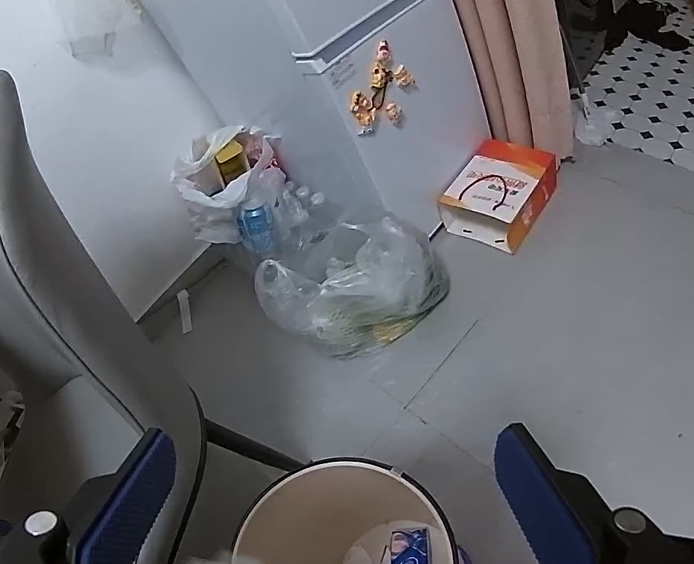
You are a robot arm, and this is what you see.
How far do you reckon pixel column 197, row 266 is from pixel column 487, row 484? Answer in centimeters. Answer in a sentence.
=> The straight-line distance between pixel column 197, row 266 and pixel column 487, row 484 is 104.8 cm.
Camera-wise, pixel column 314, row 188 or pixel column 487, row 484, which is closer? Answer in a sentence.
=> Of the two, pixel column 314, row 188 and pixel column 487, row 484, the one nearest the camera is pixel column 487, row 484.
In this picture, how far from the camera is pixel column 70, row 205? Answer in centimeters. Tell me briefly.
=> The depth of pixel column 70, row 205 is 102.5 cm.
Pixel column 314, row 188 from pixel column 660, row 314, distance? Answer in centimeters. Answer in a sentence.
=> The straight-line distance between pixel column 314, row 188 and pixel column 660, row 314 is 85.3 cm.
